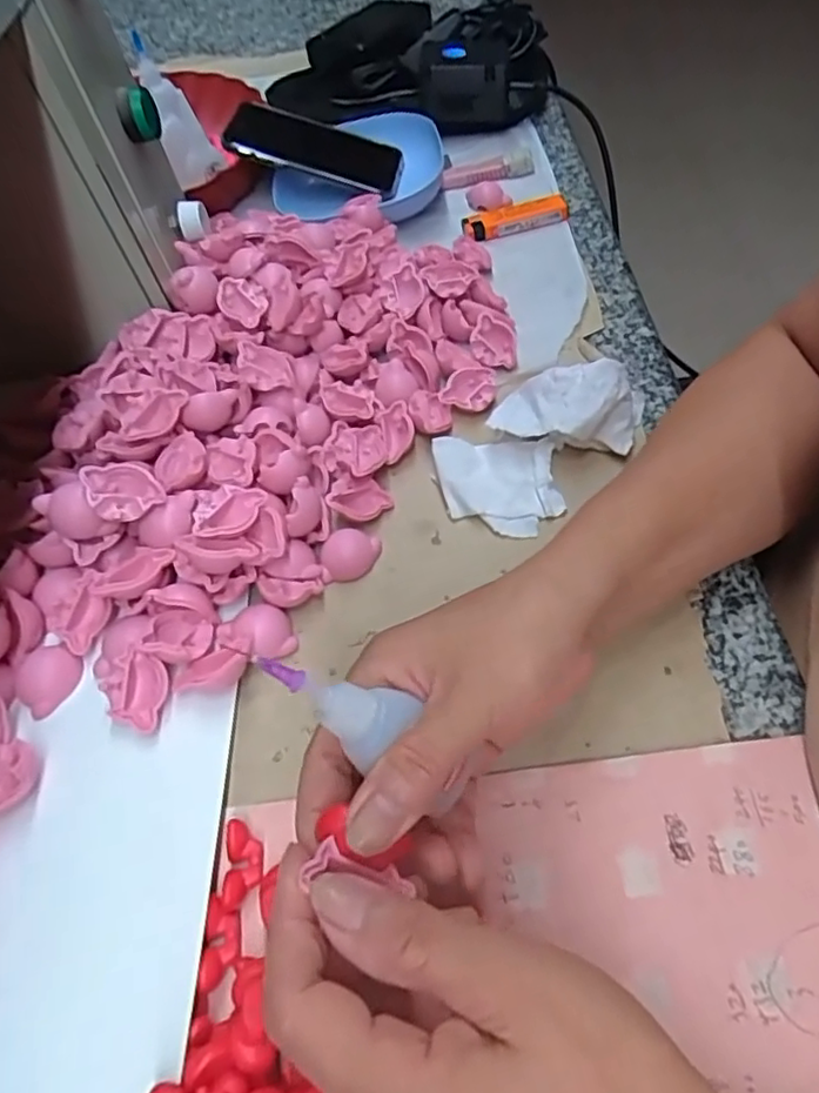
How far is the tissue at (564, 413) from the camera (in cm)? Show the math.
Opposite edges: (489, 414), (635, 440)
Physical span across the view ≈ 8.3 cm
Span in the image = √((635 − 489)² + (440 − 414)²) = 148 px
Focal length ≈ 710 px
Depth = focal length × physical span / span in the image = 710 × 8.3 / 148 = 39.8 cm
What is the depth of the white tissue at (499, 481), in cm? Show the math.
Opposite edges: (442, 495), (562, 495)
Physical span across the view ≈ 6.6 cm
Span in the image = 562 − 442 = 120 px
Depth = focal length × physical span / span in the image = 710 × 6.6 / 120 = 39.0 cm
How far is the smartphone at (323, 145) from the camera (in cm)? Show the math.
Opposite edges: (229, 122), (399, 175)
Physical span across the view ≈ 14.7 cm
Span in the image = √((399 − 229)² + (175 − 122)²) = 178 px
Depth = focal length × physical span / span in the image = 710 × 14.7 / 178 = 58.6 cm
